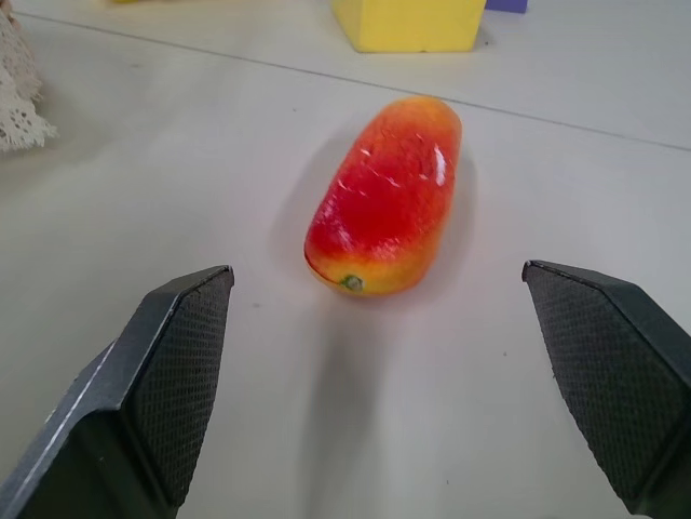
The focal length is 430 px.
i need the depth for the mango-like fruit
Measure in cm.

About 14.8 centimeters.

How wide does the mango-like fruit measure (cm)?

About 4.7 centimeters.

